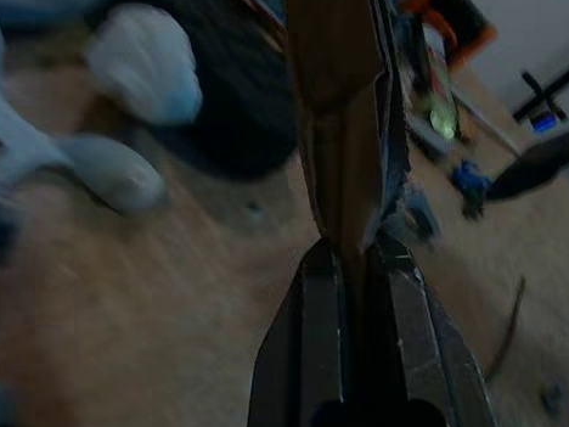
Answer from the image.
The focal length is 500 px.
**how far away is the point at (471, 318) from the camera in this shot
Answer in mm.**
302 millimetres

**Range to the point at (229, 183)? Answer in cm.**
23.4 centimetres

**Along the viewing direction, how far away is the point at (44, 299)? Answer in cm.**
15.2 centimetres

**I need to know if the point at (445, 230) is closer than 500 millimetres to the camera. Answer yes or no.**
Yes

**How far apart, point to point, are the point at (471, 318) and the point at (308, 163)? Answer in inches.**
9.4 inches

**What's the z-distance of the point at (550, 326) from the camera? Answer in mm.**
370 millimetres

